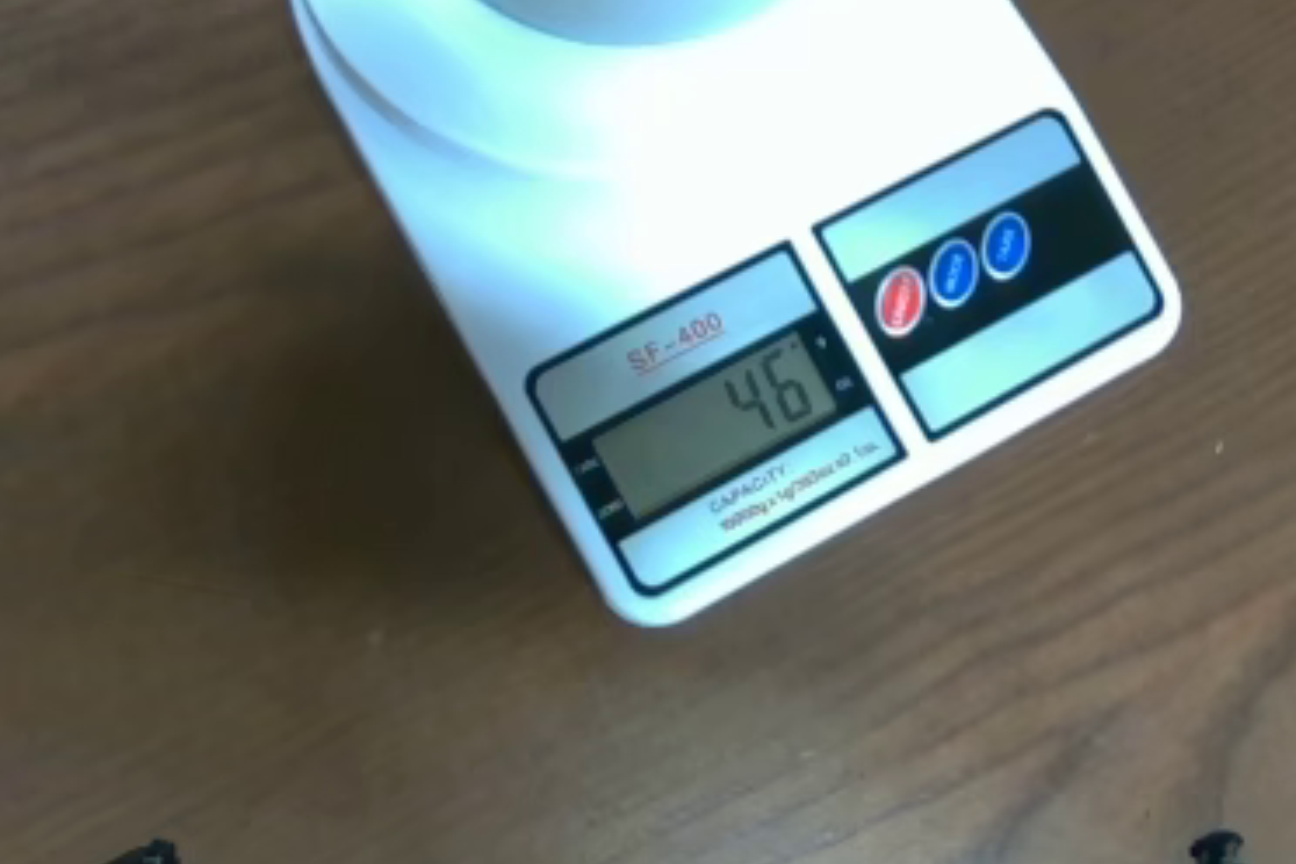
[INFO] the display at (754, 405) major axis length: 2 in
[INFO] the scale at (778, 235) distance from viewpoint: 10 in
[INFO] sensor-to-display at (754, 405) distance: 10 in
